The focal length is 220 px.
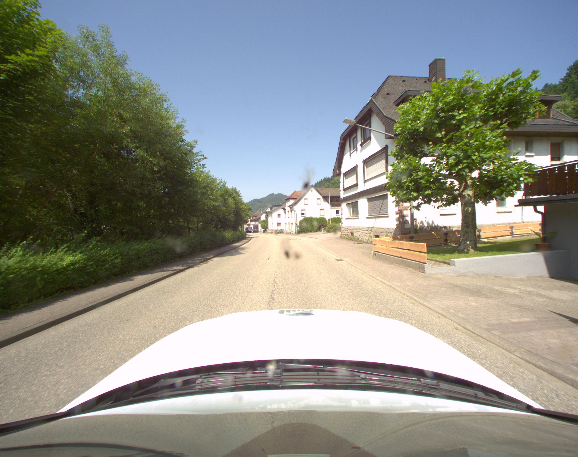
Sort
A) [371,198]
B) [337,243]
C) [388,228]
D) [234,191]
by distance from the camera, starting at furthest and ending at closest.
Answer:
[234,191] → [337,243] → [371,198] → [388,228]

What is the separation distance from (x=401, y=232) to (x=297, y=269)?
7.59 metres

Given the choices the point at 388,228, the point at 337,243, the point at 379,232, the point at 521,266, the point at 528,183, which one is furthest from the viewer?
the point at 337,243

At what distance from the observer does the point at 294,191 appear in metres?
58.4

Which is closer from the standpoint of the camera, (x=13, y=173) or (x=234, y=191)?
(x=13, y=173)

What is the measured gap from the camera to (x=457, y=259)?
21.1 ft

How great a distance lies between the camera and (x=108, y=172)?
10406mm

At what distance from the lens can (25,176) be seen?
623 centimetres

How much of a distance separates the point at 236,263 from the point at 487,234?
12.9 metres

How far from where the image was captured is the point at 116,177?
1098 centimetres

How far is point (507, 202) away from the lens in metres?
13.4

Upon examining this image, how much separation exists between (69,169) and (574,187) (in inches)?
677

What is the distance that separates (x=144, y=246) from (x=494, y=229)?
661 inches

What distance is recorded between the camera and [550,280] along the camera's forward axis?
6.05 m

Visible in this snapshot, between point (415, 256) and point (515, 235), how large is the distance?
29.9ft

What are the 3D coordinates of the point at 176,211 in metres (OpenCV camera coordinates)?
(-8.07, -1.05, 15.04)

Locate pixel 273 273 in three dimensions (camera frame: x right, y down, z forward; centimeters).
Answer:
(-68, 156, 747)

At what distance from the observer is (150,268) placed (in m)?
9.14

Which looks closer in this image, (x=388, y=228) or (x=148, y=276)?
(x=148, y=276)

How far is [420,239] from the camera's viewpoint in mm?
10576

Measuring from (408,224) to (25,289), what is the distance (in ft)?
48.5

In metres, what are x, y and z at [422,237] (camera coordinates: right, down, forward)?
(6.36, 0.49, 10.61)

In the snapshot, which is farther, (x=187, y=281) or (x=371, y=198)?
(x=371, y=198)
